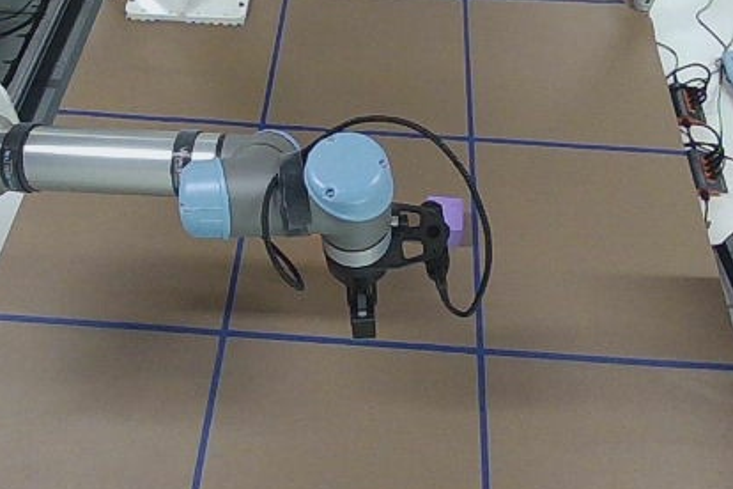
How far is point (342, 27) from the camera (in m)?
1.40
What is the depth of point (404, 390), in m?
0.97
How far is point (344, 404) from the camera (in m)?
0.96
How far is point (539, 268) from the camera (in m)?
1.08
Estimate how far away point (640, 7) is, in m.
1.42
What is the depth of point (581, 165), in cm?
119.9
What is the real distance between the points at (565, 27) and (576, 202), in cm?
44.3
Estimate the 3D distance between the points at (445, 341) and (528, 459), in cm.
19.7
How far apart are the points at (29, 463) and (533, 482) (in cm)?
70.1
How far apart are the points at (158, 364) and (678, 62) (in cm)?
127.1
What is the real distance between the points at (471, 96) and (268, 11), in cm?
48.3
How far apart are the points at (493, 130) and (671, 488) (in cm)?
63.6
